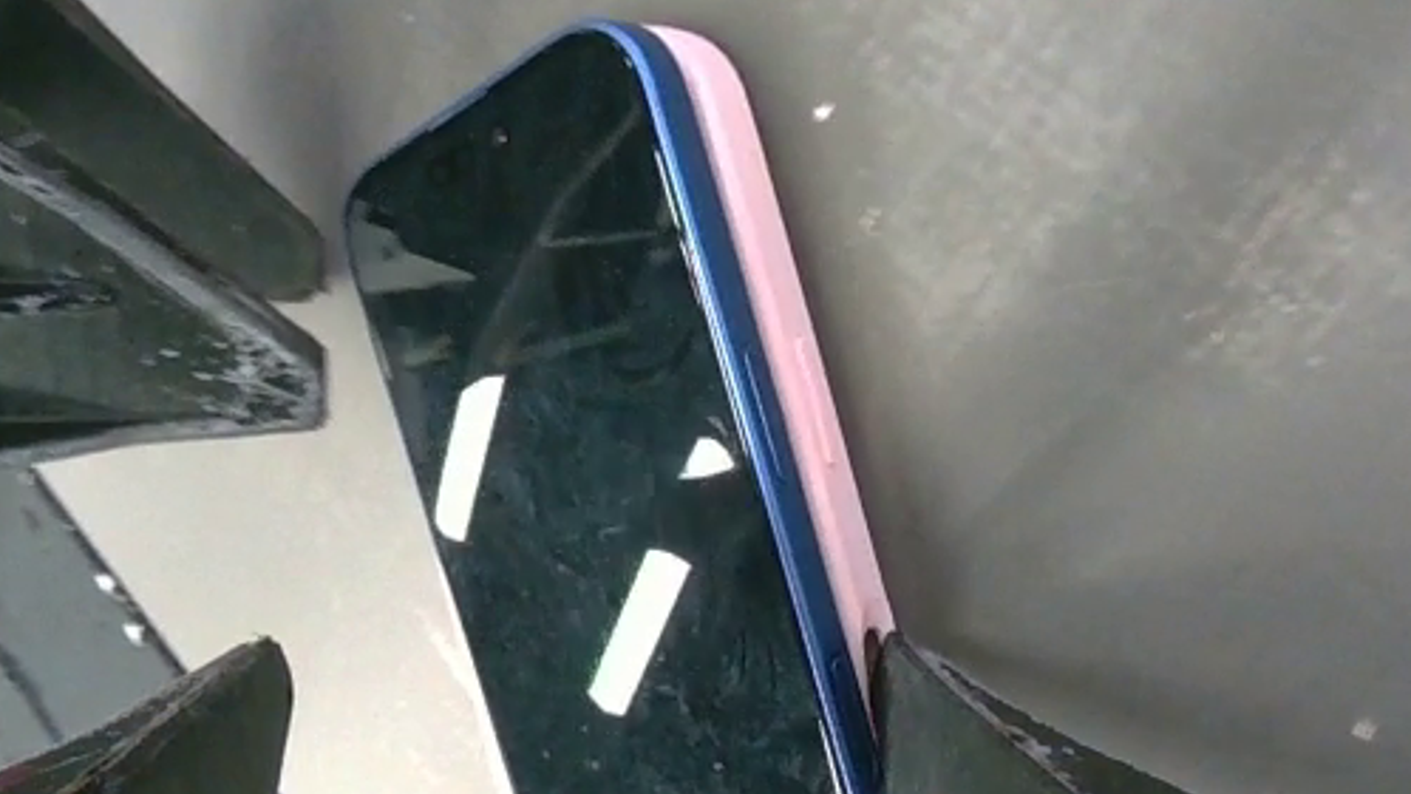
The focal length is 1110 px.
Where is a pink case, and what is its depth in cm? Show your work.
Position in the image: (712, 80)
Edge pixels: (691, 36), (879, 631)
Apparent size = sqrt((879 - 691)^2 + (631 - 36)^2) = 624 px
Actual size ≈ 8.2 cm
Distance from the camera = focal length * actual size / apparent size = 1110 * 8.2 / 624 = 14.6 cm
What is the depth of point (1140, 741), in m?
0.136
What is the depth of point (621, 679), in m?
0.164
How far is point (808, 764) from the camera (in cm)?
14.5
